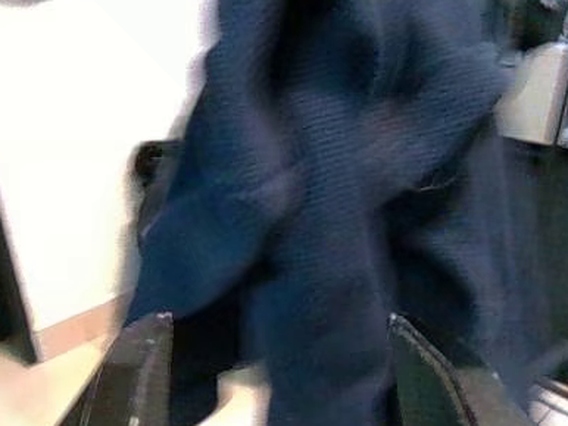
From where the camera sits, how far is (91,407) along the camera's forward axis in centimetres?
8.0

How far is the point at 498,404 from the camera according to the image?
0.08 meters

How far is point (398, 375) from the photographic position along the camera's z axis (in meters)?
0.11

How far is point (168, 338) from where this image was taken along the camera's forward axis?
0.10 metres

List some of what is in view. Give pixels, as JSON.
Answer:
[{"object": "cloth", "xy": [352, 156]}]

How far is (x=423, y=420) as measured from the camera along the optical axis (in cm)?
9.1

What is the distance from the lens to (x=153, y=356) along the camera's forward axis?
90 mm

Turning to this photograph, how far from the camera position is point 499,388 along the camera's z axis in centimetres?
8.6
